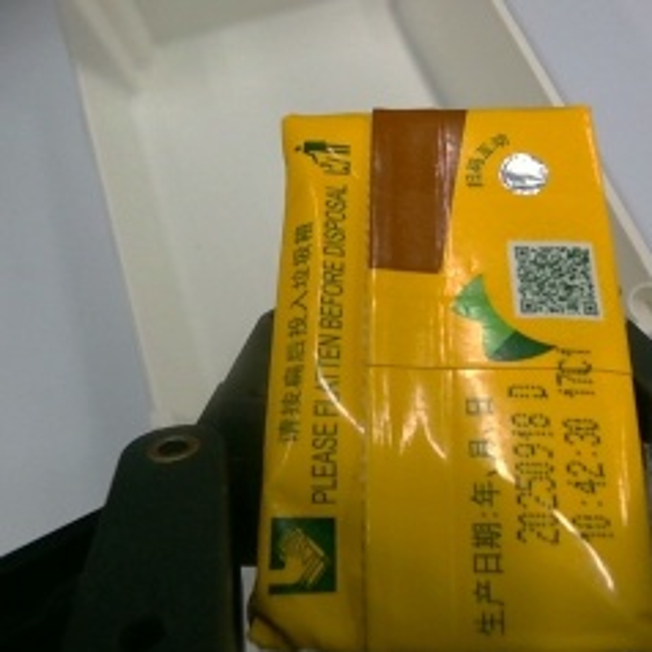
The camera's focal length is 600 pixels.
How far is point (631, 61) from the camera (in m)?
0.363
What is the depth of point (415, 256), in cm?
8.0
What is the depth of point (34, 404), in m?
0.288
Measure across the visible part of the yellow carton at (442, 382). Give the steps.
Actual size ≈ 4.5 cm
Edge pixels: (272, 382), (628, 382)
Size in pixels = 628 - 272 = 356 px
